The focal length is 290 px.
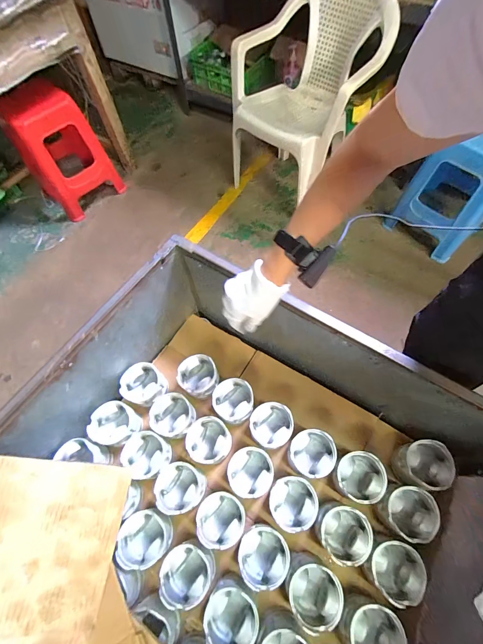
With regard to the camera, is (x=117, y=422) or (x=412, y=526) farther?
(x=117, y=422)

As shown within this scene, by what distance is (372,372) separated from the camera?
22.01 inches

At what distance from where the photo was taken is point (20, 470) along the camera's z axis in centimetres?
47.6

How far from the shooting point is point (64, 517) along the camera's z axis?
19.23 inches

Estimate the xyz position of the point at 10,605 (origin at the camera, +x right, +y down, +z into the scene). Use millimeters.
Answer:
(-348, 428, 436)

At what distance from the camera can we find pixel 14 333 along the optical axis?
131.6cm

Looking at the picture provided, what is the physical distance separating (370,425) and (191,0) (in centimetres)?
222.9

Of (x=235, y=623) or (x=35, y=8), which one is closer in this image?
(x=235, y=623)

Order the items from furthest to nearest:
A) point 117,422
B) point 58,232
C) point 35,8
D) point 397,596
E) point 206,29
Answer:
point 206,29 > point 58,232 > point 35,8 > point 117,422 > point 397,596

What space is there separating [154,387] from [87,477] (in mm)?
219

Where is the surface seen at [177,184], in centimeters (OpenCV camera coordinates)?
(-37.0, -79.4, 171.5)

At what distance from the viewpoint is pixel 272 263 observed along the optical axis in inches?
55.72

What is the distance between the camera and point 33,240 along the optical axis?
148.4cm

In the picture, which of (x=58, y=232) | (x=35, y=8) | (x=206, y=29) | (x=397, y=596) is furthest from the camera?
(x=206, y=29)

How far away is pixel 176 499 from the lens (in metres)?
0.61

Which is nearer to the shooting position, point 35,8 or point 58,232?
point 35,8

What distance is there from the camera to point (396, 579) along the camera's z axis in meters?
0.53

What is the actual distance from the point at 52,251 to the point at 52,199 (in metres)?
0.35

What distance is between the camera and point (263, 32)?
120.2 cm

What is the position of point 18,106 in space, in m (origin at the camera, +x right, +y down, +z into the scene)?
(-0.834, -0.805, 1.123)

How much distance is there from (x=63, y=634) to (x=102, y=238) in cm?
144.7

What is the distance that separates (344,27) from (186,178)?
0.97 metres

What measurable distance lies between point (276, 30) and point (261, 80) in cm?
35.9
